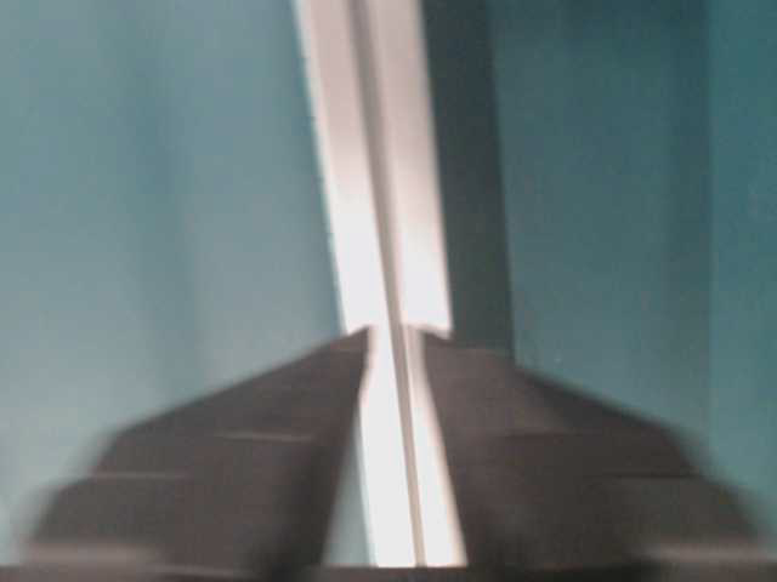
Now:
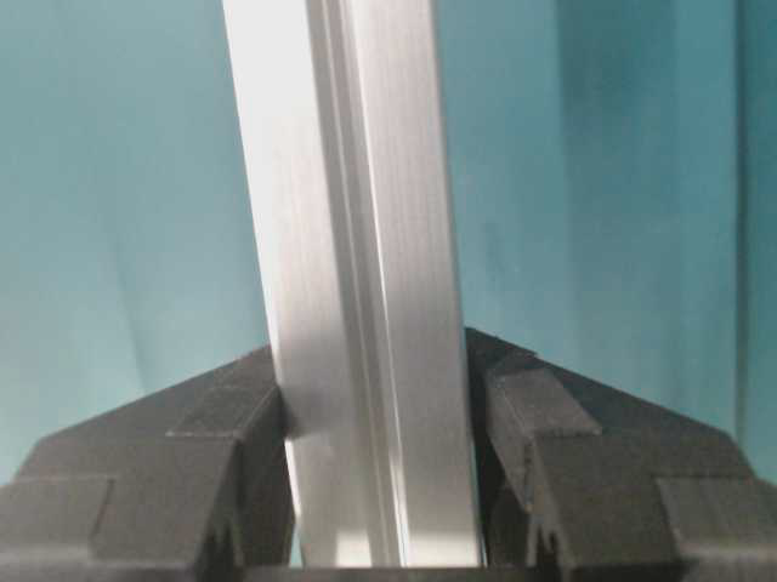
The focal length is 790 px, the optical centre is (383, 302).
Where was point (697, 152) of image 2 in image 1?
out of view
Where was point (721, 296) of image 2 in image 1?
out of view
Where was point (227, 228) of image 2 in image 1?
[111, 269]
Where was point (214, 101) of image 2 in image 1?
[83, 69]
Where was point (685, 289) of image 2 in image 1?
out of view
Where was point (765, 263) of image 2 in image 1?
out of view
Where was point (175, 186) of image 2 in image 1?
[27, 202]
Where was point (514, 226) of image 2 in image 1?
[557, 280]
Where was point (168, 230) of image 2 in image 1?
[19, 270]
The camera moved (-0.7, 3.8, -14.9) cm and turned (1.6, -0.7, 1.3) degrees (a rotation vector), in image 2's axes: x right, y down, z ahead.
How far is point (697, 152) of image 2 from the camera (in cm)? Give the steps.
In image 1: out of view, so can't triangulate
Estimated depth ~ 37.9 cm
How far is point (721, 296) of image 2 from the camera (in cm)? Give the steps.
In image 1: out of view, so can't triangulate
Estimated depth ~ 40.2 cm
